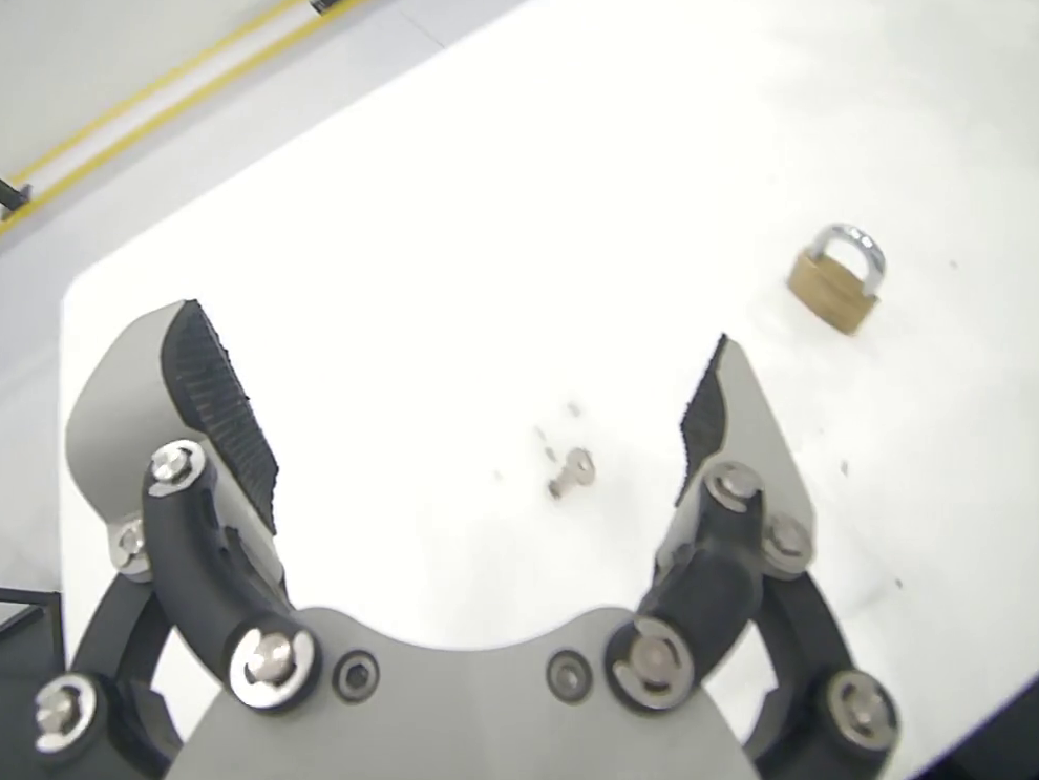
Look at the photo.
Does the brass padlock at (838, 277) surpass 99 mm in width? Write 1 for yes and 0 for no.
0

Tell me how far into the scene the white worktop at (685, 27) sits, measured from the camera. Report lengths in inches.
approx. 16.6 in

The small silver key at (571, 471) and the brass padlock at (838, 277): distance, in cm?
approx. 17.3 cm

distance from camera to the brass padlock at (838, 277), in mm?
approx. 255 mm

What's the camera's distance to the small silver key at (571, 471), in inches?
approx. 10.7 in

